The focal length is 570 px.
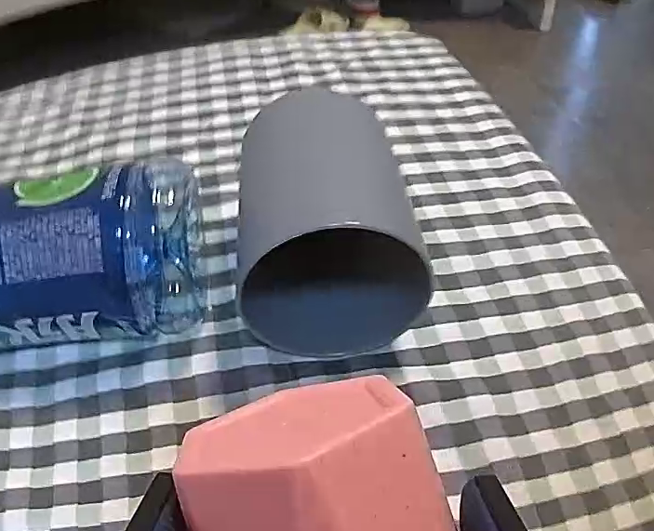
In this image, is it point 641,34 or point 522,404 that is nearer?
point 522,404

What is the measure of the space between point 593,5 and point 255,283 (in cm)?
235.4

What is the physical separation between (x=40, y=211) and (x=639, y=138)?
1454 millimetres

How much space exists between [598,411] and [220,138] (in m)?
0.254

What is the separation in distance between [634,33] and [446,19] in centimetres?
78.7

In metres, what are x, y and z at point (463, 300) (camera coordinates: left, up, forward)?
(-0.060, -0.015, 0.246)

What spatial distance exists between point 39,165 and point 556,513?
33.7 centimetres

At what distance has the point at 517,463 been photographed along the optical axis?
0.192 m

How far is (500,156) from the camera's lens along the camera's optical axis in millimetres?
324

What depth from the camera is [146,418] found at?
0.206m

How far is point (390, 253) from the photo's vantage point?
23.2 cm

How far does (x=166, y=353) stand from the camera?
0.740ft

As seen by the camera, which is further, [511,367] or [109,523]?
[511,367]

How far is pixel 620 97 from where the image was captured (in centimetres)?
143.3

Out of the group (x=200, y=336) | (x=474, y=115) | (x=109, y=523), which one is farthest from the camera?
(x=474, y=115)

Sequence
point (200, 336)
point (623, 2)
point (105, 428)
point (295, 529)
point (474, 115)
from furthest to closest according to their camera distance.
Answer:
1. point (623, 2)
2. point (474, 115)
3. point (200, 336)
4. point (105, 428)
5. point (295, 529)

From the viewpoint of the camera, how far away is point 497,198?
295 mm

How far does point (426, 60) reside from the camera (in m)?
0.412

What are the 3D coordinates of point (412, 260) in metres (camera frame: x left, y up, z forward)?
(-0.032, 0.002, 0.214)

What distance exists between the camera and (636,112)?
138.2 centimetres

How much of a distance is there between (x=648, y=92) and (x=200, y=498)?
70.71 inches

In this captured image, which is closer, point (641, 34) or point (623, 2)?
point (641, 34)

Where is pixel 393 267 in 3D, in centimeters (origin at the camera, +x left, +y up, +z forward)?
(-2.6, -0.1, 22.9)
